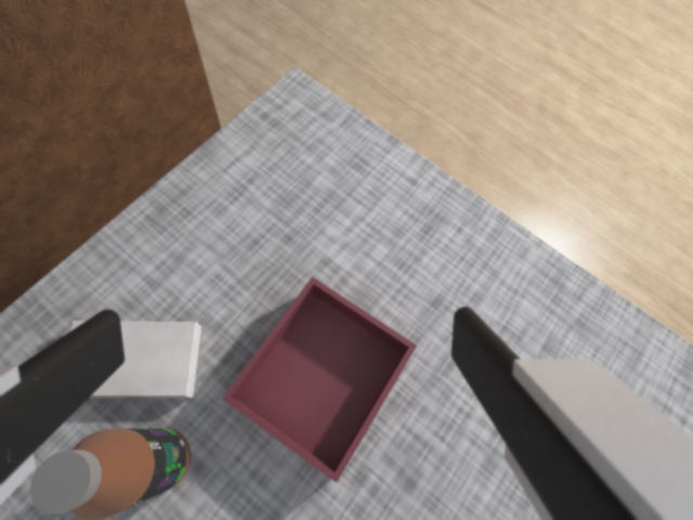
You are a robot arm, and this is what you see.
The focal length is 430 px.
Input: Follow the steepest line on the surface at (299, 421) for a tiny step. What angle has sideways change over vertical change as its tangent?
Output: 90 deg
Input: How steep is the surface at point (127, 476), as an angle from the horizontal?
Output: 68 deg
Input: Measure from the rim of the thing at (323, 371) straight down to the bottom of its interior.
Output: 3.4 centimeters
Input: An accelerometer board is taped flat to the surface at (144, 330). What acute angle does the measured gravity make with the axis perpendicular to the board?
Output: 0 deg
